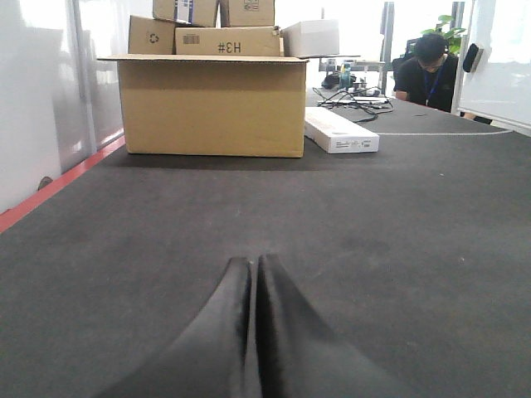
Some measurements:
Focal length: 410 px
If a gripper is opened to exactly fit the cardboard box at (188, 104) and then used on the white box at (309, 39), would the opening be too narrow or too wide?
Answer: too wide
If a list named the cardboard box at (188, 104) as the bulky one and the white box at (309, 39) as the compact one, would the list contain an error?
Answer: no
